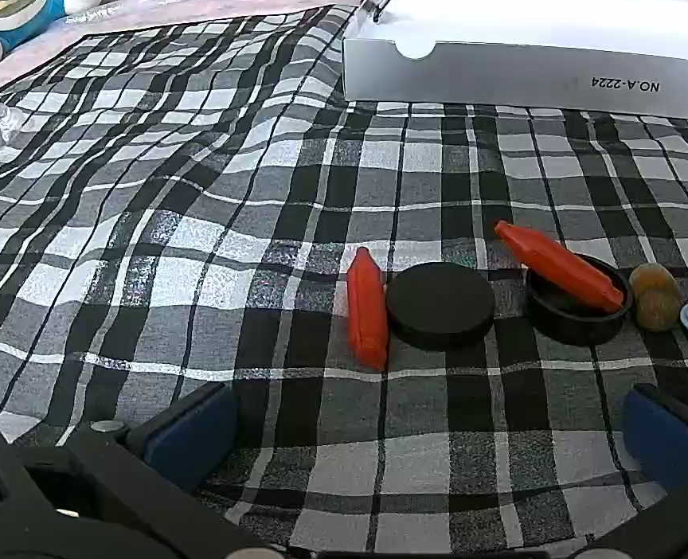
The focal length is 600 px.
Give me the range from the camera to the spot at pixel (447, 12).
It's 42.6 cm away.
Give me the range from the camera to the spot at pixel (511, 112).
Around 28.1 cm.
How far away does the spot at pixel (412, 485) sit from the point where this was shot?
Around 13.4 cm.
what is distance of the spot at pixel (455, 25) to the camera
About 39.8 cm from the camera.
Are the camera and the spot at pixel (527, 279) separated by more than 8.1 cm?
yes
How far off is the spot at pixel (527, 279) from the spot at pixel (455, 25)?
It's about 29.3 cm.
